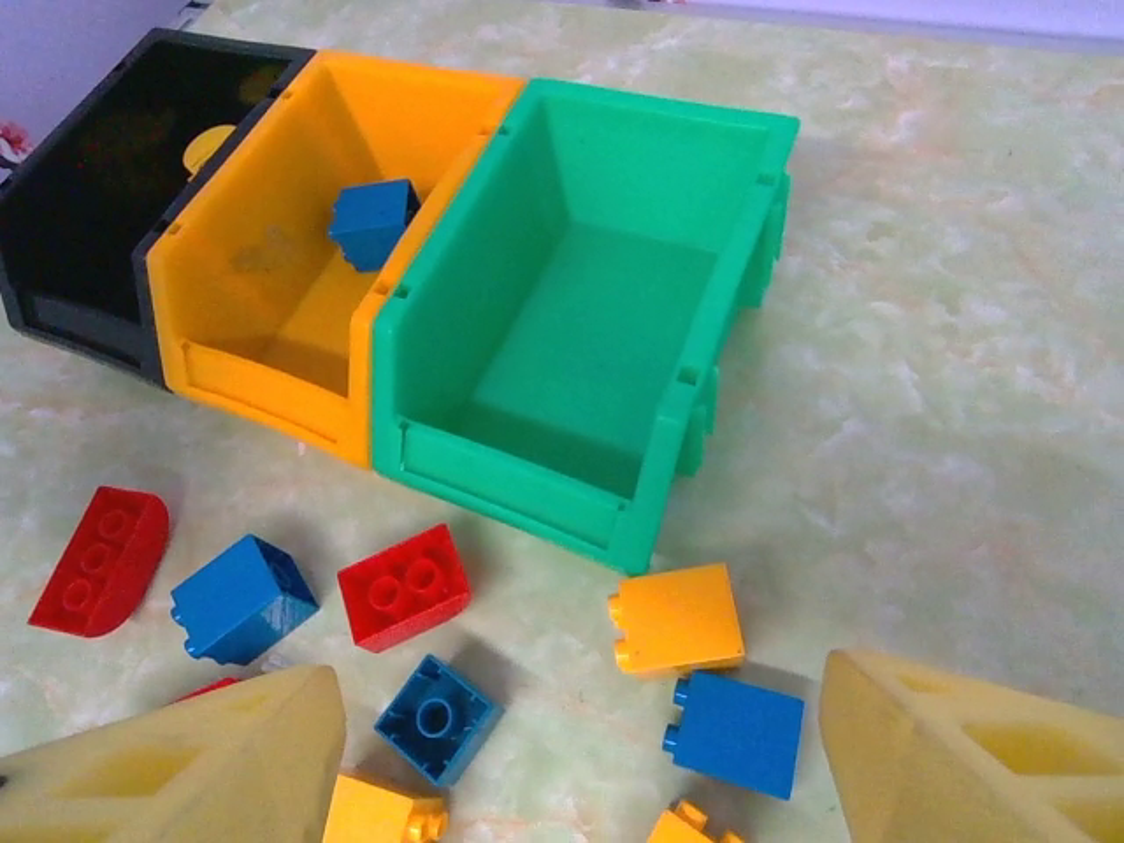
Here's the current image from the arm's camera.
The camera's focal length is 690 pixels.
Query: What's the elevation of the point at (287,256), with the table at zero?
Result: 2.9 centimetres
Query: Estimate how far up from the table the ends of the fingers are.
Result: 17.4 centimetres
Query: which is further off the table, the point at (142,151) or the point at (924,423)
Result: The point at (142,151)
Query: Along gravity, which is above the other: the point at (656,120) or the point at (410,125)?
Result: The point at (656,120)
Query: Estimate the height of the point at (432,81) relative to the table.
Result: 7.7 centimetres
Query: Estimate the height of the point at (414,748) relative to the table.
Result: 1.7 centimetres
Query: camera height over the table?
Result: 27.2 centimetres
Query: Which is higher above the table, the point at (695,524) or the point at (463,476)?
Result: The point at (463,476)
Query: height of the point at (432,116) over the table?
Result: 5.7 centimetres
